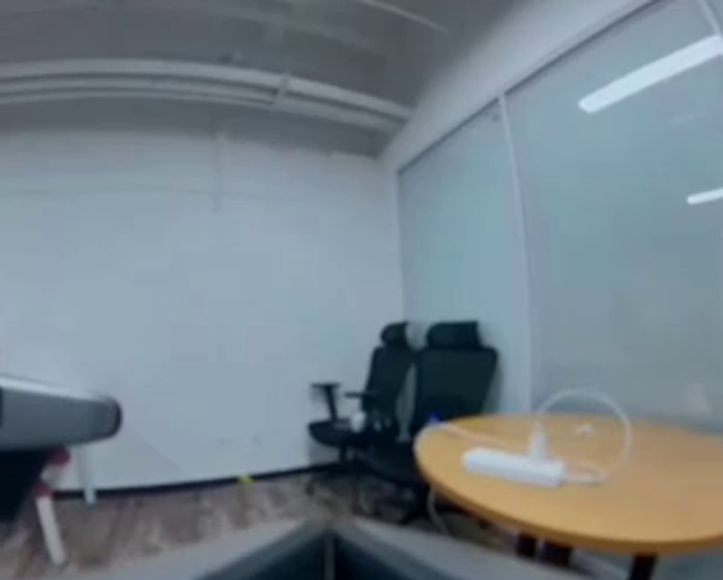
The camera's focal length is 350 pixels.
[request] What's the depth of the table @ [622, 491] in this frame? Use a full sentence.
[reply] Measured from the camera, the table @ [622, 491] is 53 cm away.
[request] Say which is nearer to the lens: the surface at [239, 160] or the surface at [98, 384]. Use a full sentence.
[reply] Between the surface at [239, 160] and the surface at [98, 384], the one more in the foreground is the surface at [98, 384].
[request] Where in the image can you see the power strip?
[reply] [504, 460]
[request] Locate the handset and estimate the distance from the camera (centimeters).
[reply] This photo doesn't show any handset.
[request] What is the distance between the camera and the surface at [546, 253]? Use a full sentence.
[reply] The surface at [546, 253] sits 155 cm from the camera.
